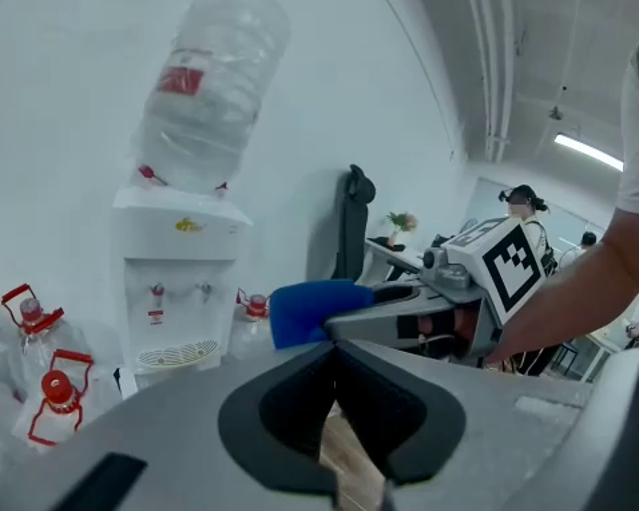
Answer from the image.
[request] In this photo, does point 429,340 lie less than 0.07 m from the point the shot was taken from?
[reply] No.
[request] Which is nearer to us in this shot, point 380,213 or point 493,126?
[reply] point 380,213
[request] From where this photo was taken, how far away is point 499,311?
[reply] 0.13 m.
